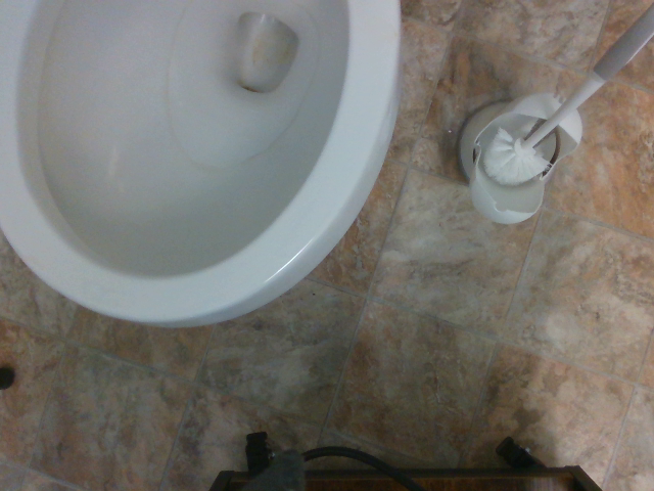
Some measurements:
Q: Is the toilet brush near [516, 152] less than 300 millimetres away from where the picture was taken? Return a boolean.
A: false
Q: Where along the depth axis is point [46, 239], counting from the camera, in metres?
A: 0.484 metres
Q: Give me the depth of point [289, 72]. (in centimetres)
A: 76.8 centimetres
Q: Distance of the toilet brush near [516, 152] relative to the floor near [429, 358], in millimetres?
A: 281 millimetres
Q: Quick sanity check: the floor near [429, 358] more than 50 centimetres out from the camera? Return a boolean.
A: true
